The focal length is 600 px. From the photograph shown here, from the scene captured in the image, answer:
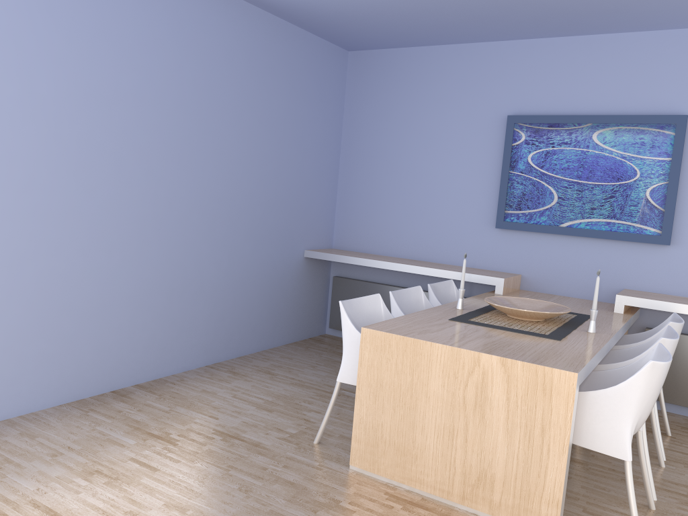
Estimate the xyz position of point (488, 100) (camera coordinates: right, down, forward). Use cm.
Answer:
(118, -129, 489)

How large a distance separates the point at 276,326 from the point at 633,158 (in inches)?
122

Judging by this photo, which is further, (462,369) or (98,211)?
(98,211)

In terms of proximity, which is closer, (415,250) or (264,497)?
(264,497)

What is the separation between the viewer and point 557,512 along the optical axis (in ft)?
7.99

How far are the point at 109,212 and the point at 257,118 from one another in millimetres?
1497

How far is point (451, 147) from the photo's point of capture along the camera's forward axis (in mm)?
5070

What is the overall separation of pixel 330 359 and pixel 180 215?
5.73ft

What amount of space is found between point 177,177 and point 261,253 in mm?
1079

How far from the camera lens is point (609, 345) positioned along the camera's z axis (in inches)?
122

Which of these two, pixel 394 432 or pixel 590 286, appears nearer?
pixel 394 432

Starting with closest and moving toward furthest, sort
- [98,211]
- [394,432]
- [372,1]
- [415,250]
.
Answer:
[394,432]
[98,211]
[372,1]
[415,250]

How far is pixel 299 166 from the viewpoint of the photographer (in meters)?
5.15

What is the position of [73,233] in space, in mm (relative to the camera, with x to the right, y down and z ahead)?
(-1547, -140, 3409)

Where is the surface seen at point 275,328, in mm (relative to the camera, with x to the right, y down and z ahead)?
(-588, 612, 5141)

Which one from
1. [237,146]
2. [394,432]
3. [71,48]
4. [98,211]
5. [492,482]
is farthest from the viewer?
[237,146]

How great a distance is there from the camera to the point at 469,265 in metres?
5.03

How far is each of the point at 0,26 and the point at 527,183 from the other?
143 inches

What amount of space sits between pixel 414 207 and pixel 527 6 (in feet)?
6.22

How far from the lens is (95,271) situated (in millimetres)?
3558

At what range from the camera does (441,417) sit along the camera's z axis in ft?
8.83

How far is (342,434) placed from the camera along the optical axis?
339 centimetres

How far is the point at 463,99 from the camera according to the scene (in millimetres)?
5002
